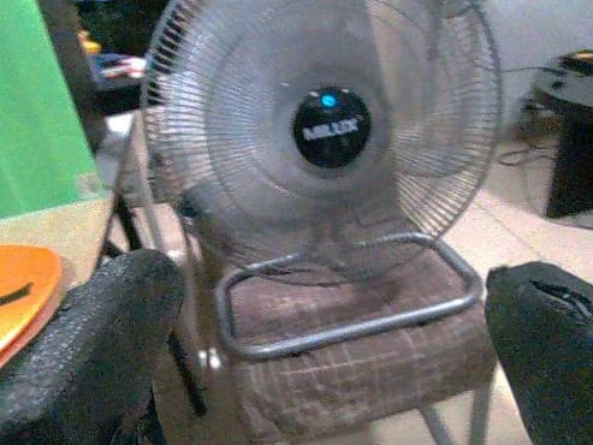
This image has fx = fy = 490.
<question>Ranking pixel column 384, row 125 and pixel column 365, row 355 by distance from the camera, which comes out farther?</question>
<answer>The farther one is pixel column 365, row 355.</answer>
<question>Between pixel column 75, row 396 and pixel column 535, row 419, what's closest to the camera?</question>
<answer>Pixel column 75, row 396.</answer>
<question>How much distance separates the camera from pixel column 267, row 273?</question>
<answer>I'd say 737 millimetres.</answer>
